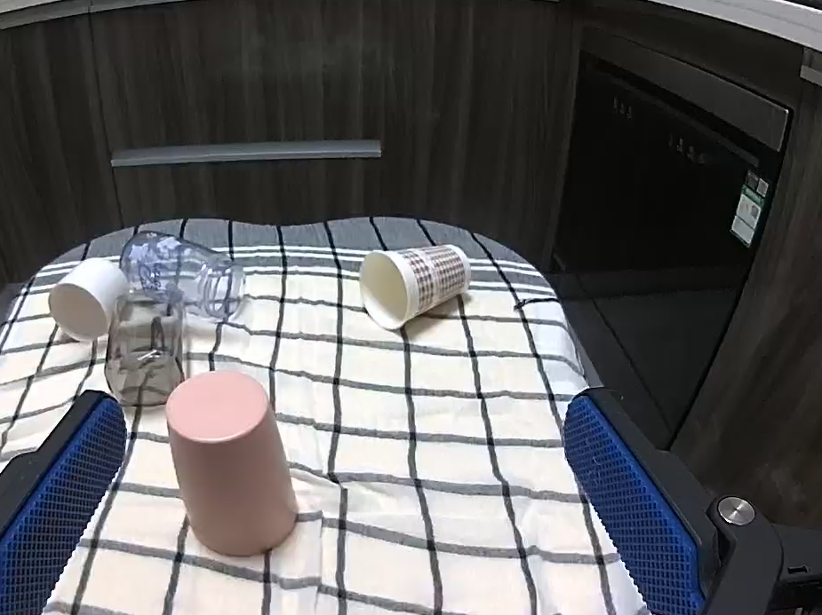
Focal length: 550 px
Does the white cup located at x=403, y=285 stay within the width that fits between gripper fingers opened to 8.9 cm? Yes or no?
yes
vertically in the picture, does the white cup located at x=403, y=285 go down or up to reach the cloth located at x=447, y=613?
down
The pink cup located at x=225, y=441 stays where it is. Does the cloth located at x=447, y=613 need to be moved left or right to reach it?
left
To get the white cup located at x=403, y=285 onto the pink cup located at x=225, y=441, is the required image direction down or up?
down
With the pink cup located at x=225, y=441 as the goal, is the required motion of the white cup located at x=403, y=285 to the left or to the right in the image?
left
